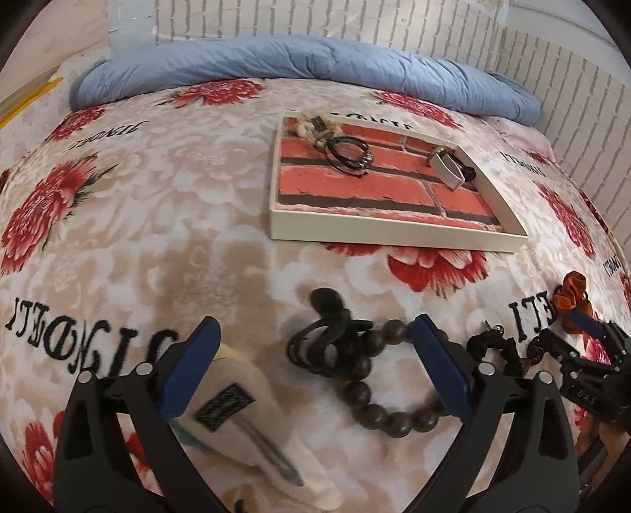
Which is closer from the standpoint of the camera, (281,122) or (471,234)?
(471,234)

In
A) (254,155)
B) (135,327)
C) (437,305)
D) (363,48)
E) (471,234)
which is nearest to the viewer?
(135,327)

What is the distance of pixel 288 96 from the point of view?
48.8cm

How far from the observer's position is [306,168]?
0.286m

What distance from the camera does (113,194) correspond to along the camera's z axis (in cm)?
22.6

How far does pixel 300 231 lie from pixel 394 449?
7.27 inches

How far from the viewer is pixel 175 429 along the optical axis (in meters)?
0.088

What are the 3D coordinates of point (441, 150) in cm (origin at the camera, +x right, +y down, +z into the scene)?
(19.5, -15.6, 31.8)

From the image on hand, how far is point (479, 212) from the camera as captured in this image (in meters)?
0.299

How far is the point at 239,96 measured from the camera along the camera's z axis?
0.477 meters

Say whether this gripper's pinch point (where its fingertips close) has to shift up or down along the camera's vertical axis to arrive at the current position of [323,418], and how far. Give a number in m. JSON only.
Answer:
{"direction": "down", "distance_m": 0.072}

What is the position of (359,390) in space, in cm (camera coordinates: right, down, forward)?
(2.7, 8.7, 13.3)

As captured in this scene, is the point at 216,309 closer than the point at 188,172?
Yes

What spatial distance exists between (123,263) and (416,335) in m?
0.237

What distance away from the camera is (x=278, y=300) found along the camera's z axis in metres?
0.180

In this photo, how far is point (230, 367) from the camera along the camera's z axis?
107mm

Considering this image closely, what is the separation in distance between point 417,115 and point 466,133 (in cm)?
16.7

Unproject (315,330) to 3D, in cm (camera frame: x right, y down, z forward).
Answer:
(0.0, 5.0, 15.0)

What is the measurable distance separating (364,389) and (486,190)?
14.16 inches

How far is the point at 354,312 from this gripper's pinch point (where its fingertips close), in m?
0.062

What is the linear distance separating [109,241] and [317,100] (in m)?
0.499

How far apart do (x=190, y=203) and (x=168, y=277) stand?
0.297ft

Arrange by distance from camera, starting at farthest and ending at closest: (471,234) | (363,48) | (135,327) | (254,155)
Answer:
(363,48) → (254,155) → (471,234) → (135,327)

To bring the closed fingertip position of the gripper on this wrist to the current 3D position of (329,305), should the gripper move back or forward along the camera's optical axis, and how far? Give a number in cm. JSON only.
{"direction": "forward", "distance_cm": 2.1}

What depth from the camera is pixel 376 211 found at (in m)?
0.255

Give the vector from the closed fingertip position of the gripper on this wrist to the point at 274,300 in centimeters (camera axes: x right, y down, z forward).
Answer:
(-3.0, 0.3, 4.9)

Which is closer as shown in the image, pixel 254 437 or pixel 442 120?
pixel 254 437
